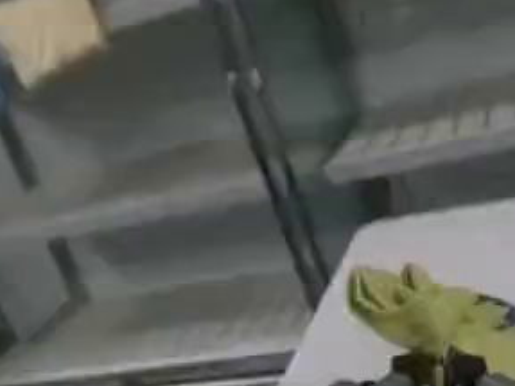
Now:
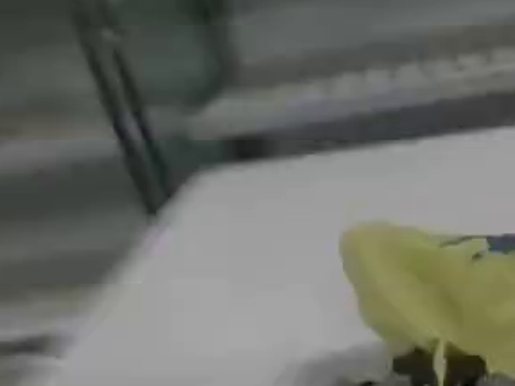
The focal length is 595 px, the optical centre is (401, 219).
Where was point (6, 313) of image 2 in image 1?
[164, 341]
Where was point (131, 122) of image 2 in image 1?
[278, 170]
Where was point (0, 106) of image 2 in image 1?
[157, 154]
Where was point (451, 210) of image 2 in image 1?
out of view
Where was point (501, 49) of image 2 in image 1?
out of view
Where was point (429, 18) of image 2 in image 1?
out of view
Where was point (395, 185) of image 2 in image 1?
out of view
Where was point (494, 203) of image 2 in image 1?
out of view
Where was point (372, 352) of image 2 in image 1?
out of view
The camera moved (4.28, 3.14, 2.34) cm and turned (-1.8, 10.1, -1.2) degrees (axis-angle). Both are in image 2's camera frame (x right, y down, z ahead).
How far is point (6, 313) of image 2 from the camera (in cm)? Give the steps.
In image 1: (164, 341)
Lens distortion: too large to triangulate
Depth: about 126.0 cm
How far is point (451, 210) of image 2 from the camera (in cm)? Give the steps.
In image 1: out of view, so can't triangulate
Depth: about 43.6 cm
